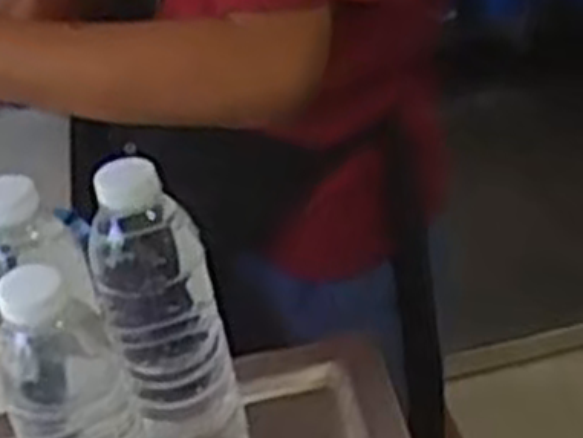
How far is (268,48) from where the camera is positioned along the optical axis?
2.440 feet

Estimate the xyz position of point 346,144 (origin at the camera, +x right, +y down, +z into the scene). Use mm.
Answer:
(46, -61, 996)

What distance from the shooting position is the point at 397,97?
100.8 centimetres

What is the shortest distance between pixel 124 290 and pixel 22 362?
0.08 m

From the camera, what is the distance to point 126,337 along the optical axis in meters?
0.67

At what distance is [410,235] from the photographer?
1.11 meters

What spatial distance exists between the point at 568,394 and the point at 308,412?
1.20m

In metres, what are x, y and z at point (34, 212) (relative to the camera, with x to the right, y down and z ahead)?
(-0.130, -0.003, 0.624)

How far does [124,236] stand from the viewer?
0.65 metres

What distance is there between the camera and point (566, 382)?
1905 millimetres

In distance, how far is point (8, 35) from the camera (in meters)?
0.79

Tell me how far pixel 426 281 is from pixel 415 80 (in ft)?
0.76

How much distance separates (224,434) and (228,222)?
0.29 meters

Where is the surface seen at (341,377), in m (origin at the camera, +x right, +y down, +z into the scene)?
(0.033, 0.101, 0.763)

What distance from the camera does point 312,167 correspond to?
98.6 centimetres

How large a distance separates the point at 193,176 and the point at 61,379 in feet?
1.26

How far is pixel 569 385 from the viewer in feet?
6.23
